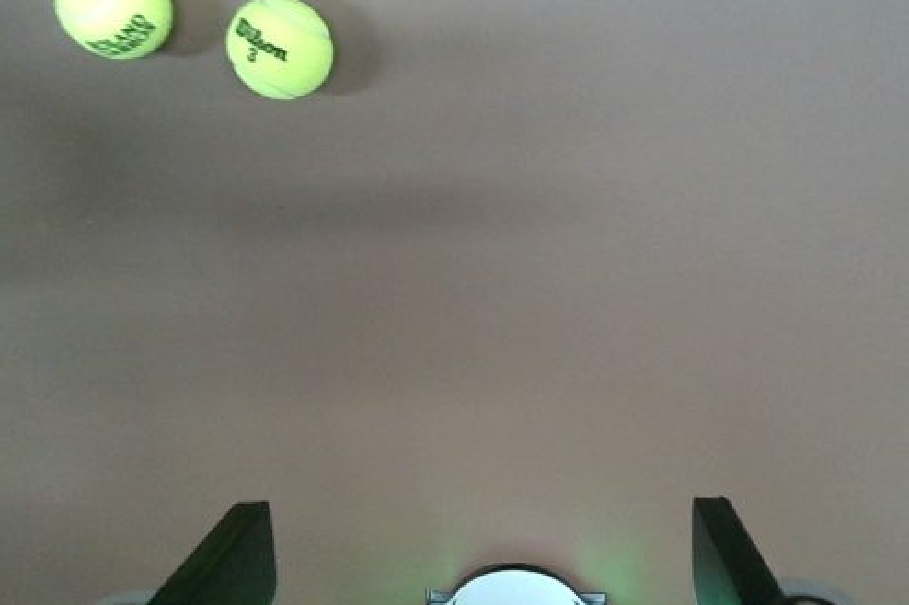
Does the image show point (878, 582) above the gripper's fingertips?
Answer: no
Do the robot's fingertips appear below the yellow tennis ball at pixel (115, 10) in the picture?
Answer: yes
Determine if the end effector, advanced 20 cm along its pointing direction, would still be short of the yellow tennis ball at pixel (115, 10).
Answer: yes
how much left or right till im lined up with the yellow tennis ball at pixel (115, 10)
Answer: 25.5 cm left
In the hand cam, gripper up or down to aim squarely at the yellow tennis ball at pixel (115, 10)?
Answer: up
